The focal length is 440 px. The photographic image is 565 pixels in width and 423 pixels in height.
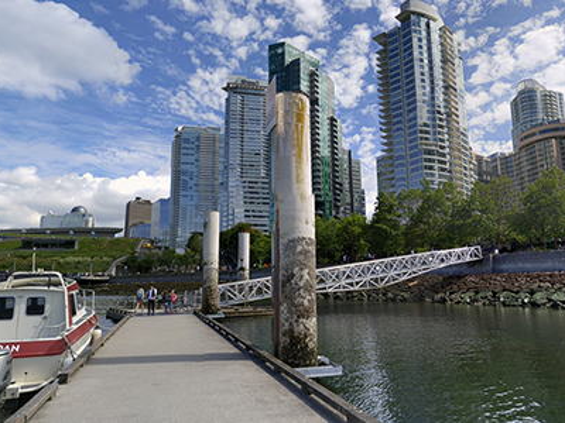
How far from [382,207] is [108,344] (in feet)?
175

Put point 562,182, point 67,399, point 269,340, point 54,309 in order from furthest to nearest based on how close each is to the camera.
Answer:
point 562,182
point 269,340
point 54,309
point 67,399

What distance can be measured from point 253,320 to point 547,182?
4121 cm

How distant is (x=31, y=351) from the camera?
12.3m

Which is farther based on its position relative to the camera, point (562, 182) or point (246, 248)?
point (562, 182)

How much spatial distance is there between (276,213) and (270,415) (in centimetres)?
677

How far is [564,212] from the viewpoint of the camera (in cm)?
5049

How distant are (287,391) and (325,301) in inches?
1843

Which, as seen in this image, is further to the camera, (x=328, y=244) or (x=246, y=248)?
(x=328, y=244)

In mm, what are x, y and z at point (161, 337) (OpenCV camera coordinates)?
(-5134, 5478, 19424)

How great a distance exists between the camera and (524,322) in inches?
1027

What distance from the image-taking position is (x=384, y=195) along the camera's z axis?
66863 millimetres

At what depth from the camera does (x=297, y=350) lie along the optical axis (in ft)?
42.2

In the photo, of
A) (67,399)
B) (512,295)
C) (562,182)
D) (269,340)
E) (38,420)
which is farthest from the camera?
(562,182)

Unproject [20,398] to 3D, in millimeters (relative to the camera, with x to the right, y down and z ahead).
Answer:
(-7603, 5492, 13531)

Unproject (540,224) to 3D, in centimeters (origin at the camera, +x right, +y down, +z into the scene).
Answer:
(3141, 163, 5028)

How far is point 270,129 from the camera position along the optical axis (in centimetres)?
1427

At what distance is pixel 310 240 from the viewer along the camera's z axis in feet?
43.5

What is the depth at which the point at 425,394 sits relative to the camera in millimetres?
12438

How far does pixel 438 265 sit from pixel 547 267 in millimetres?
10668

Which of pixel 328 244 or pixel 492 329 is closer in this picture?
pixel 492 329

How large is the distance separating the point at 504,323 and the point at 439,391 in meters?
16.1

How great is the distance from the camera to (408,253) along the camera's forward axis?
212 feet
